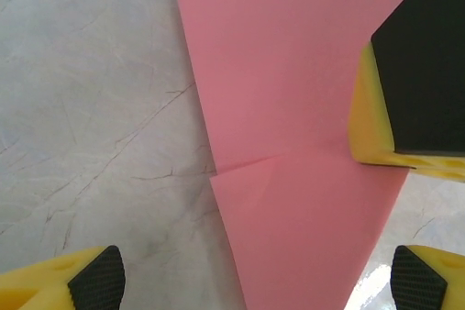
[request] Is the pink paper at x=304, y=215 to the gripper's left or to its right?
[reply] right
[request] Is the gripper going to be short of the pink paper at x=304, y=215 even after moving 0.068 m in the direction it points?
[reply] no
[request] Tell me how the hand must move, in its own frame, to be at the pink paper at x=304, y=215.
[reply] right: 0.020 m, down: 0.022 m, forward: 0.047 m
